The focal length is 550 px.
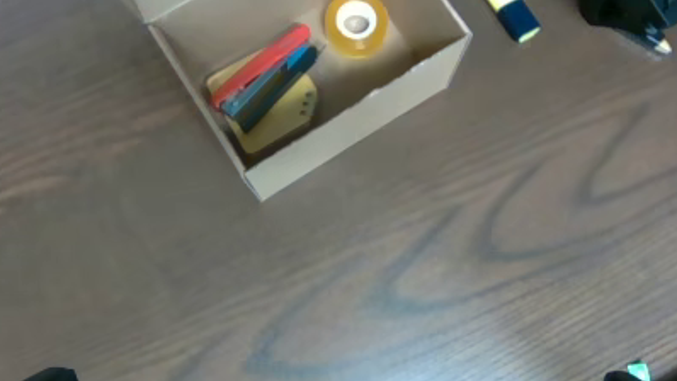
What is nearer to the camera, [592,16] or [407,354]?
[407,354]

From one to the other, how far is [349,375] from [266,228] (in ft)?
0.45

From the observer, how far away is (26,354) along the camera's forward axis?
44.5 cm

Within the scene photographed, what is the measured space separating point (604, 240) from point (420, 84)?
0.20 metres

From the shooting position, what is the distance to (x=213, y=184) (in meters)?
0.47

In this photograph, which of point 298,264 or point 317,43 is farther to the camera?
point 317,43

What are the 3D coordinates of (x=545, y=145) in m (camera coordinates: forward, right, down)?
(0.482, 0.179, -0.039)

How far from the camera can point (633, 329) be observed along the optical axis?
45.0 cm

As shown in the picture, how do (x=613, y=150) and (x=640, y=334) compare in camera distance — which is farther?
(x=613, y=150)

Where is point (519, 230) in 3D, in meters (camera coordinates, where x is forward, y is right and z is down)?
(0.467, 0.152, 0.034)

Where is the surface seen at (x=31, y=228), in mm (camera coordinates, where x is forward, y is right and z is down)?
(466, -263, 33)

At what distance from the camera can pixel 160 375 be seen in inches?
17.41

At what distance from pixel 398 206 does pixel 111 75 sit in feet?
0.92

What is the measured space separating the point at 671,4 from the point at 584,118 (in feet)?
0.36

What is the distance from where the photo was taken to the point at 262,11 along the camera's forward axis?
45.8 cm

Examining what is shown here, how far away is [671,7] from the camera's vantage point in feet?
1.36

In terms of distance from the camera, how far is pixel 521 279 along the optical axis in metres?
0.46

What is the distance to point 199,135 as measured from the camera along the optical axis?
0.48 meters

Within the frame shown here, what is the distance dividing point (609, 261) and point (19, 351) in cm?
49.5

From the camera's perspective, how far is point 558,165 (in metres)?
0.48

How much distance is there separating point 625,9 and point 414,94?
0.584 feet
